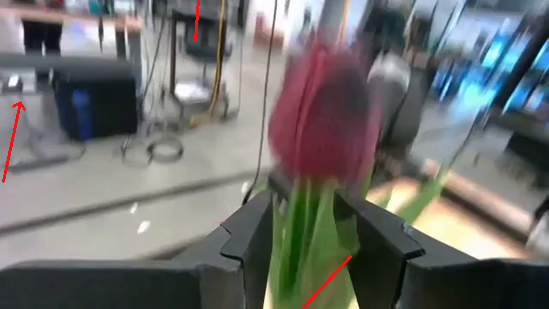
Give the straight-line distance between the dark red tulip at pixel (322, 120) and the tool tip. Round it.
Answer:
3 cm.
